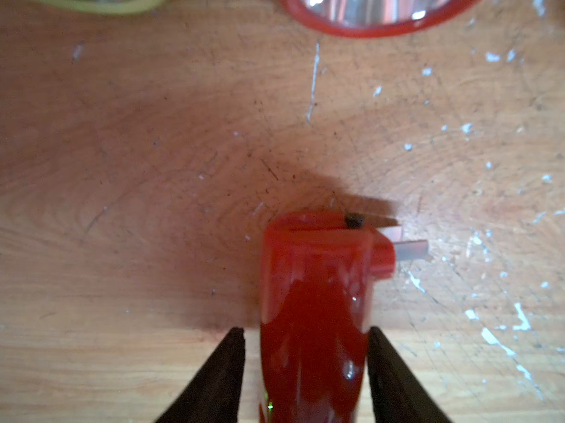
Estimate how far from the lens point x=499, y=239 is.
3.4 inches.
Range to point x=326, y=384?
2.9 inches.
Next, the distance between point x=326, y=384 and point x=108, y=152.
4.0 inches.
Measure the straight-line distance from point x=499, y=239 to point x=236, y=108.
4.4 inches.
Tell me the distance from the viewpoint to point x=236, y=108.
3.1 inches.
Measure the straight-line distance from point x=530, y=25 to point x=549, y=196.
2.2 inches.
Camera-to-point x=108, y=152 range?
3.5 inches.
